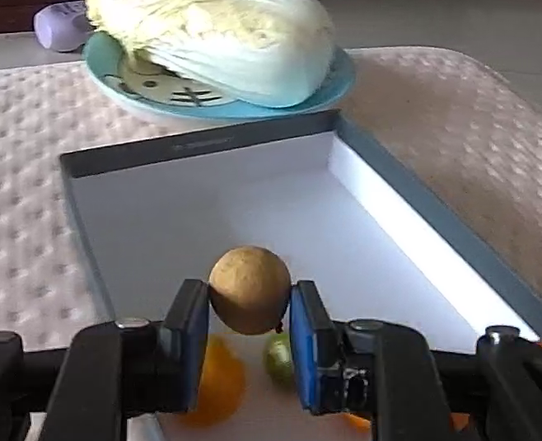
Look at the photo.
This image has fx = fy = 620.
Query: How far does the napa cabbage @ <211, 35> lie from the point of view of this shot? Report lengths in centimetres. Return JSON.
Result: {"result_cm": 41.1}
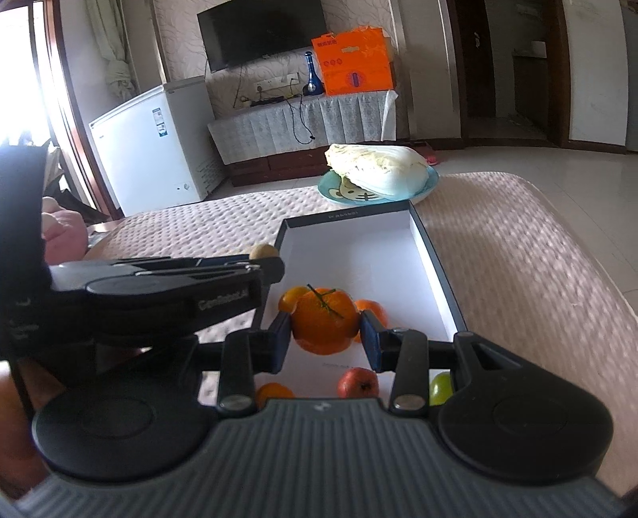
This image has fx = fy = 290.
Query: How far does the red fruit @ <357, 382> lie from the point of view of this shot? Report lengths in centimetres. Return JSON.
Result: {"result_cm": 19.3}
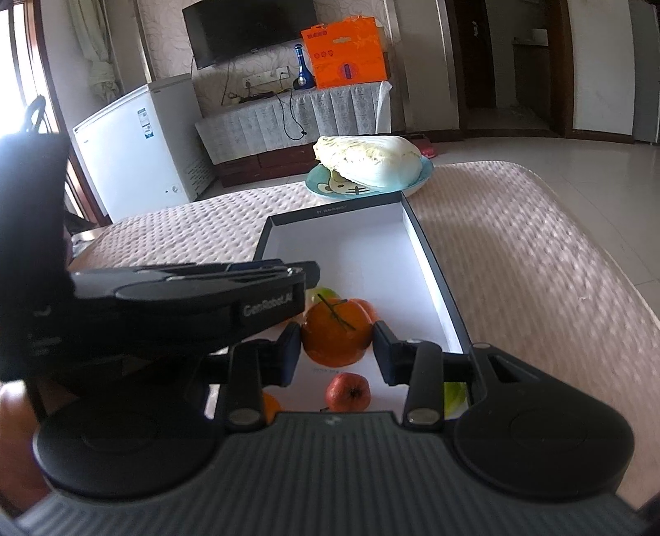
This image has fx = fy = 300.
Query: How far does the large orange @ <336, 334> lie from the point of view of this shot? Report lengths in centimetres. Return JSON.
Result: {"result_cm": 12.7}
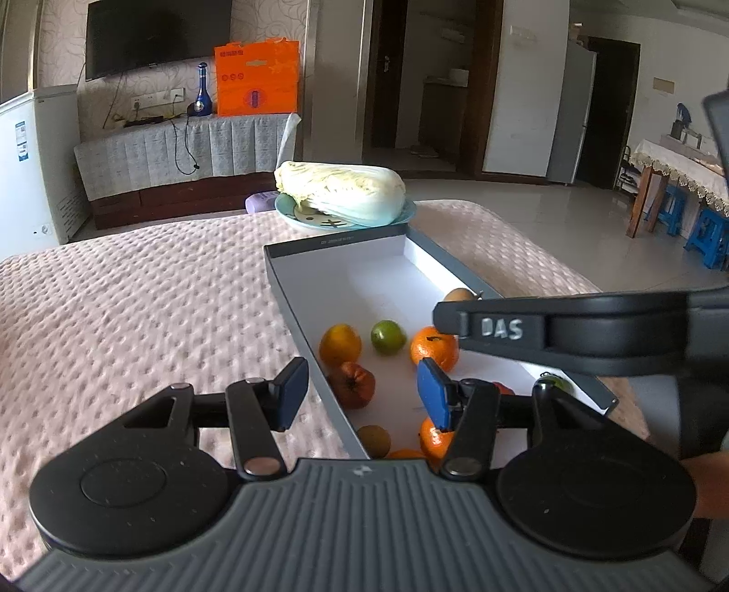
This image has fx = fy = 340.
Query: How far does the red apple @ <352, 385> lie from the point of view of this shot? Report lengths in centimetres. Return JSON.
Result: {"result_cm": 21.0}
